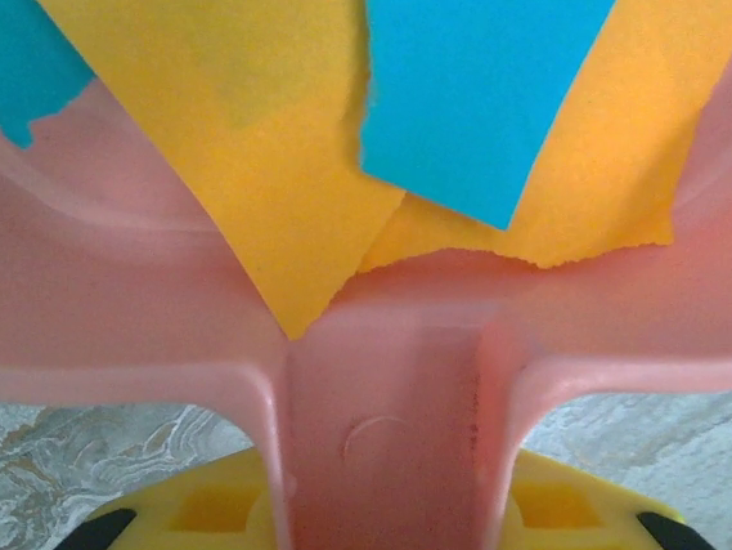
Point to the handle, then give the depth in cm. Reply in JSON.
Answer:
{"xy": [384, 438], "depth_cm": 6.3}

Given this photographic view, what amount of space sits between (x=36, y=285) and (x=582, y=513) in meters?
0.077

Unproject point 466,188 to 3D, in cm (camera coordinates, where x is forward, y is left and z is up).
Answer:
(6.2, -1.2, 1.1)

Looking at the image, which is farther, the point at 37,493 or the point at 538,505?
the point at 37,493

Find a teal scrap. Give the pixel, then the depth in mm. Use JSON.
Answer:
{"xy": [486, 77], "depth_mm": 58}

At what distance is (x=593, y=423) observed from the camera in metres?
0.201

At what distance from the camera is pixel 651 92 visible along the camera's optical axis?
64 millimetres

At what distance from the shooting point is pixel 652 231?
0.228ft

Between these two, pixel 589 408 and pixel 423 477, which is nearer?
pixel 423 477

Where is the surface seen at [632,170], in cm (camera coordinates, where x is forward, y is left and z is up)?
(6.7, -3.6, 1.4)

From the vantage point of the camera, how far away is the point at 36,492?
201mm

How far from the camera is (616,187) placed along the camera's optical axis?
6.7 cm

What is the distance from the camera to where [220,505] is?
75 mm

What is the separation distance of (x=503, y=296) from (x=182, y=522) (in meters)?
0.053

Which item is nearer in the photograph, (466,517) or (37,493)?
(466,517)

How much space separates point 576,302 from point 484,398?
1.7 centimetres

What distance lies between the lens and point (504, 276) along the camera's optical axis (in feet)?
0.220

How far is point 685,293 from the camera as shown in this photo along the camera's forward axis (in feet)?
0.200
